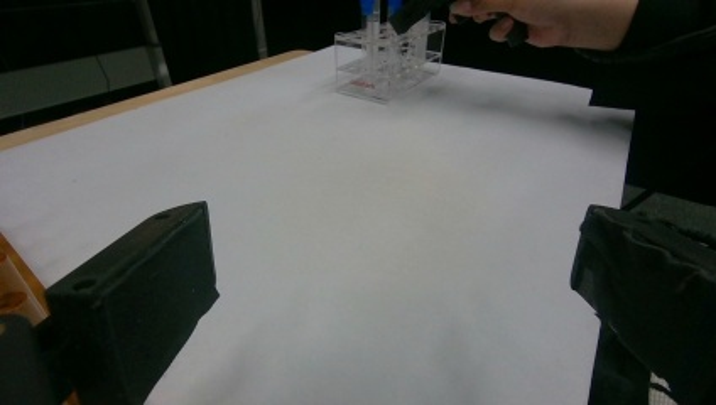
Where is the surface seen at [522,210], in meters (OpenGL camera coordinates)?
(0.126, -0.005, -0.281)

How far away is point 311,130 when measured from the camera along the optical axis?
394mm

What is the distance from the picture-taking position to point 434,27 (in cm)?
50.5

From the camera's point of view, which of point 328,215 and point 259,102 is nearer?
point 328,215

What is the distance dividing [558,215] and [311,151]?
0.723 feet

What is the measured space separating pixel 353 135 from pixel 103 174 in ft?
0.763

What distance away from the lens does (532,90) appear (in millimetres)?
504

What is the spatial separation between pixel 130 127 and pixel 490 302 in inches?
15.84

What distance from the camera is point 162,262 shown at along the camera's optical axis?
7.1 cm

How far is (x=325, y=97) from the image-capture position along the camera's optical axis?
0.478 metres

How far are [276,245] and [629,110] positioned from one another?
1.521 feet

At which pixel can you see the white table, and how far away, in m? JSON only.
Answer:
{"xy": [355, 210], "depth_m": 0.279}

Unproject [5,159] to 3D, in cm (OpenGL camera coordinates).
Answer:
(-32.9, 4.1, -34.0)

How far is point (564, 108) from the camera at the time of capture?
1.472 ft

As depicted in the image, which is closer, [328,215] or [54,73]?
[328,215]

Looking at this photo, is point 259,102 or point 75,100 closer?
point 259,102

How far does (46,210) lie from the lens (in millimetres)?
277

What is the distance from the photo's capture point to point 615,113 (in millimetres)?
442

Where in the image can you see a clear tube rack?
[389, 58]
